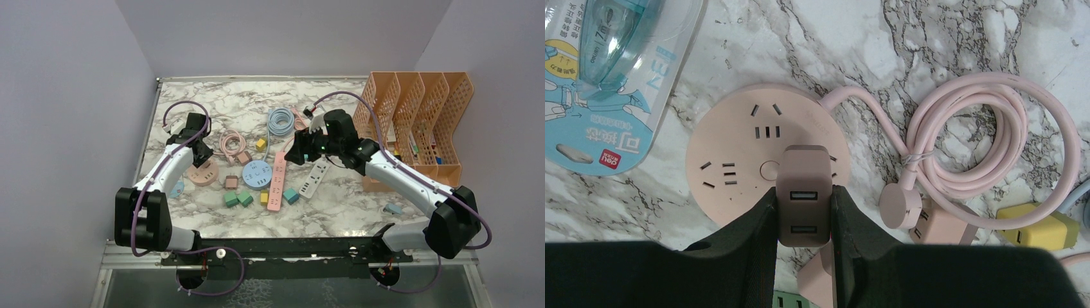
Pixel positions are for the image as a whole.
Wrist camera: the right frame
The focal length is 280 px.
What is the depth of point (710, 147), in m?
0.17
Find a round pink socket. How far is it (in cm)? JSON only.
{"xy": [731, 161], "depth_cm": 18.0}
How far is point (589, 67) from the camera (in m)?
0.16
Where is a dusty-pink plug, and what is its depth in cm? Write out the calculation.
Pixel: (804, 193)
Edges: (777, 196), (830, 196)
Size in pixels = 830 - 777 = 53 px
True size ≈ 2.4 cm
Distance from the camera = focal length · true size / size in pixels = 280 · 2.4 / 53 = 12.7 cm
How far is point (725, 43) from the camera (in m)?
0.18
